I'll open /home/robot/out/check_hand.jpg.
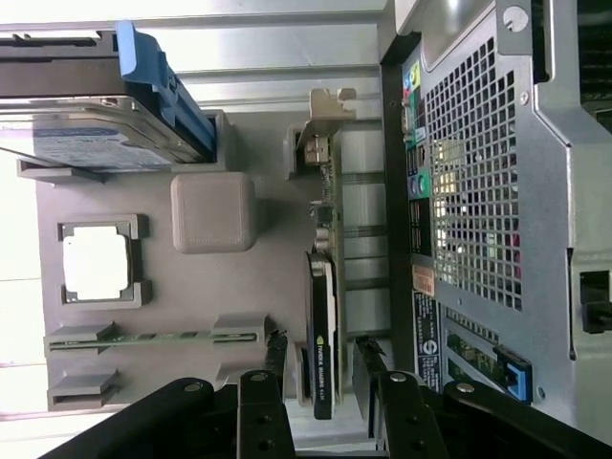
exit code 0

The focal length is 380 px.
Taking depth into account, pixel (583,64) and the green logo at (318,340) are 268 mm apart.
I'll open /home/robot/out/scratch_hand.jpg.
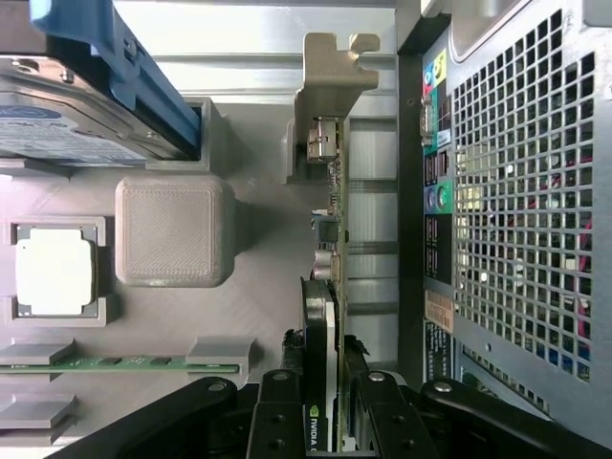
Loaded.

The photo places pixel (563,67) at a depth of 112 mm.
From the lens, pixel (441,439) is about 94 mm away.
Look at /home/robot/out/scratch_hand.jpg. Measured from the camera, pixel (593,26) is 90 mm away.
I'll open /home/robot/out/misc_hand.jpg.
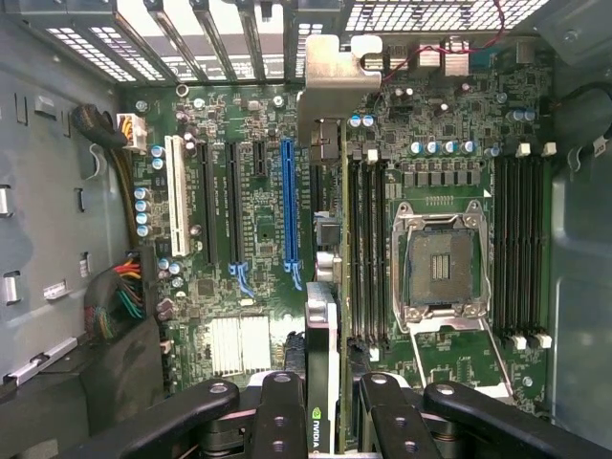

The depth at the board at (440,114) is 282 mm.
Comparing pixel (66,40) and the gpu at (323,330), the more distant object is pixel (66,40).
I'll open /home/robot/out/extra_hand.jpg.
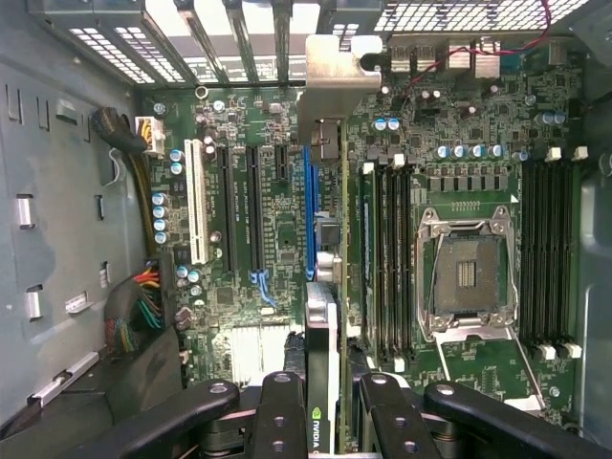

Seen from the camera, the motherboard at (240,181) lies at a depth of 271 mm.
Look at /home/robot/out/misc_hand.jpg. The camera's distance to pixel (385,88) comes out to 278 mm.
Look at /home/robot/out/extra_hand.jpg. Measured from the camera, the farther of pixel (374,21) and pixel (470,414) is pixel (374,21).
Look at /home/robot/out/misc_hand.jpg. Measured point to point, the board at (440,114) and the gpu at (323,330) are 215 mm apart.
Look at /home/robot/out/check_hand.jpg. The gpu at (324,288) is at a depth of 199 mm.
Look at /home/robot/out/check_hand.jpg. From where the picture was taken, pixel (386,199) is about 265 mm away.
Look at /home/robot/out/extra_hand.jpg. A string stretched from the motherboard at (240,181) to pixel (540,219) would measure 225 mm.
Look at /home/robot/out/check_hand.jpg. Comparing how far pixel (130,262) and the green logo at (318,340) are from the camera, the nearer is the green logo at (318,340).
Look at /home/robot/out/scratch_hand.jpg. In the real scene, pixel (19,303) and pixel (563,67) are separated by 278 mm, point to point.
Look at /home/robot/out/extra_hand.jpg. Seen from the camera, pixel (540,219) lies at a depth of 280 mm.
